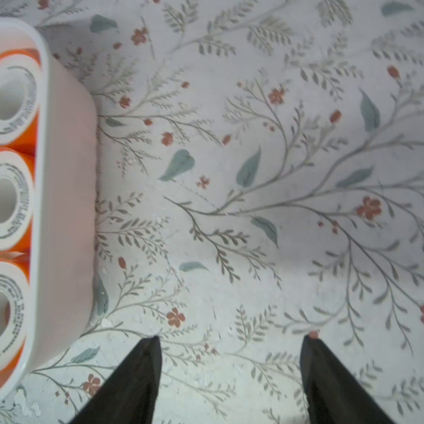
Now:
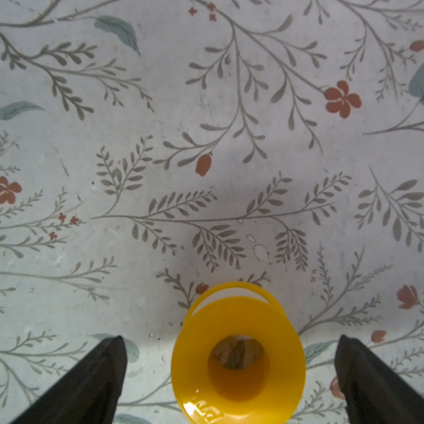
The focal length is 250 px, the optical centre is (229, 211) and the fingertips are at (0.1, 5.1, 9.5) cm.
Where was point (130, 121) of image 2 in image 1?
[263, 292]
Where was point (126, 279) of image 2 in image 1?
[240, 406]
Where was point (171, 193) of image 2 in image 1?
[283, 352]
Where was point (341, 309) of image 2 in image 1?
out of view
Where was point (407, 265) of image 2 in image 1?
out of view
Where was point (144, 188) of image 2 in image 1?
[265, 343]
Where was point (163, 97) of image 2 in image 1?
[289, 280]
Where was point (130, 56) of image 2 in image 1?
[271, 246]
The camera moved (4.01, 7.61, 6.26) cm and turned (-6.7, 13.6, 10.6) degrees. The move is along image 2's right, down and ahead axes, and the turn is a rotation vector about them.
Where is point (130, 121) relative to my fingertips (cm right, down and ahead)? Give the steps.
Same point in image 1: (263, 292)
Lens distortion: small, but non-square pixels can throw off triangulation
Estimated depth ≈ 13.1 cm
Right of the camera ≈ -5.2 cm
Down from the camera ≈ -4.4 cm
Offset = (right, down, depth) − fingertips = (-5.2, -4.4, 13.1) − (0.1, 5.1, 9.5) = (-5.3, -9.5, 3.6) cm
Between the fingers? no
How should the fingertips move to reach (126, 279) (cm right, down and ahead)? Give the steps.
Same point in image 1: (240, 406)
Lens distortion: small
Without the rotation = (240, 406) rotated by (6.7, -13.6, -10.6) degrees = (213, 363)
Disparity in x = 213 − 126 = 87 px
Pixels from centre = 213 − 229 = -16 px
Depth = (focal length × move right − pixels from centre × move ahead) / disparity = (250 × 4.01 − (-16) × 6.26) / 87 = (1002.5 − (-100.16)) / 87 = 1102.66 / 87 = 12.7 cm
Right of the camera ≈ -5.2 cm
Down from the camera ≈ 3.2 cm
Offset = (right, down, depth) − fingertips = (-5.2, 3.2, 12.7) − (0.1, 5.1, 9.5) = (-5.3, -1.9, 3.2) cm
Between the fingers? no
